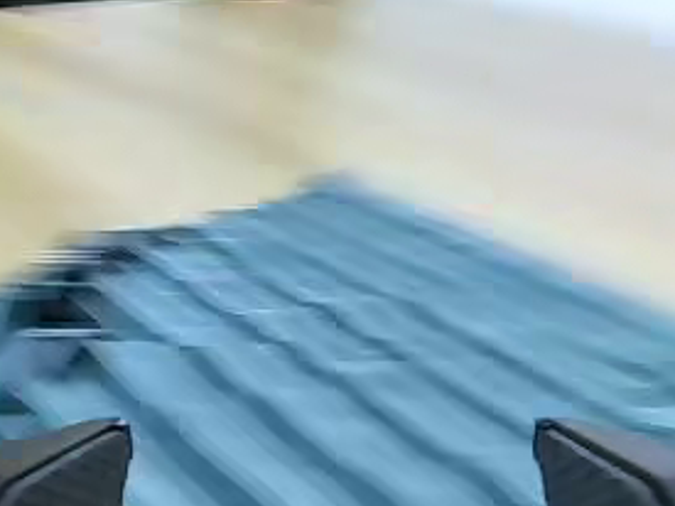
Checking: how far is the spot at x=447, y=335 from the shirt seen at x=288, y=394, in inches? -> 3.0 in
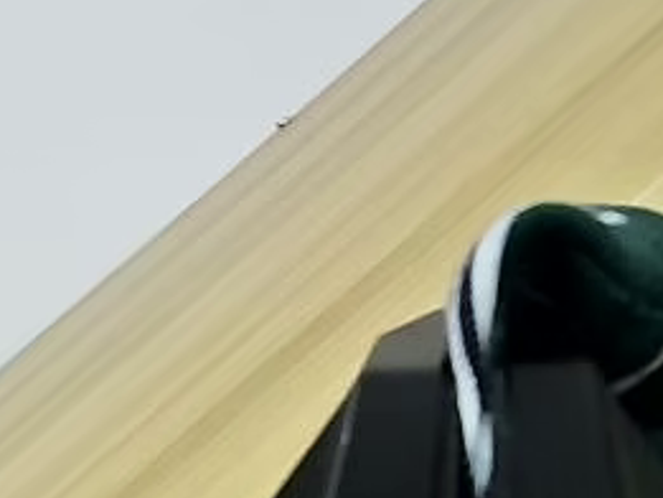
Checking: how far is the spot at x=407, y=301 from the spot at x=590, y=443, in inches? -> 10.0 in
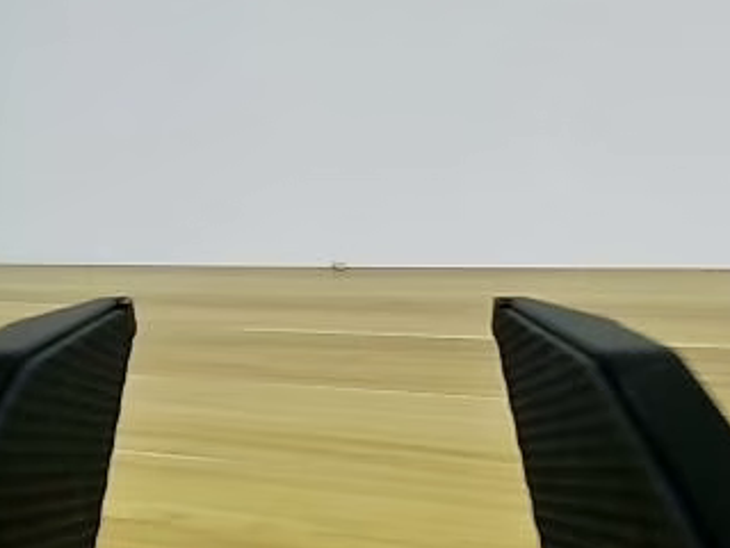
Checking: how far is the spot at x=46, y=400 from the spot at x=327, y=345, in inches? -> 19.7 in
